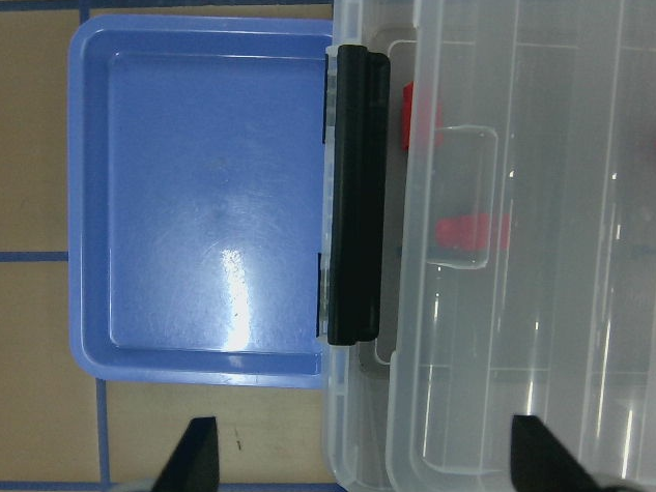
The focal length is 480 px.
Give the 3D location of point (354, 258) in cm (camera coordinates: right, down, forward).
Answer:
(1.6, 0.8, 28.9)

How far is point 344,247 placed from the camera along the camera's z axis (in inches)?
11.30

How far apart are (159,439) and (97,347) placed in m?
0.112

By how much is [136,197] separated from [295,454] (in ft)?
0.973

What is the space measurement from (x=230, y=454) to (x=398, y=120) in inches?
14.27

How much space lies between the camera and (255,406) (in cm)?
47.5

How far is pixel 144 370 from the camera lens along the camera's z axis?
0.449 m

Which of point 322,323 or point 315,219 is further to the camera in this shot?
point 315,219

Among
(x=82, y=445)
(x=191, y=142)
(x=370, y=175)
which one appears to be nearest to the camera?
(x=370, y=175)

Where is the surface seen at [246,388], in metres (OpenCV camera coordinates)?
(-0.081, 0.141, 0.473)

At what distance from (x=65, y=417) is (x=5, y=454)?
76mm

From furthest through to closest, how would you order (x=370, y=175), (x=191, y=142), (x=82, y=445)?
1. (x=82, y=445)
2. (x=191, y=142)
3. (x=370, y=175)

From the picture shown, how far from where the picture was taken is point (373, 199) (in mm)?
290

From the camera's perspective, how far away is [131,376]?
44.8 cm

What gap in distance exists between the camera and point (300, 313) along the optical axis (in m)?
0.465

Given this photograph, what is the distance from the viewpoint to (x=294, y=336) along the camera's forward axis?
466 millimetres

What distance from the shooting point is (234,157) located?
0.454 m

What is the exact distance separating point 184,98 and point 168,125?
0.030m

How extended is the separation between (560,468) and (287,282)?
361 millimetres

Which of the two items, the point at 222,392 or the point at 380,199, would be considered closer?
the point at 380,199

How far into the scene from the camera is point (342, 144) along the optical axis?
28.3 centimetres

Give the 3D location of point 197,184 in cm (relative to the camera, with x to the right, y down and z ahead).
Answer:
(-12.4, -5.8, 45.7)
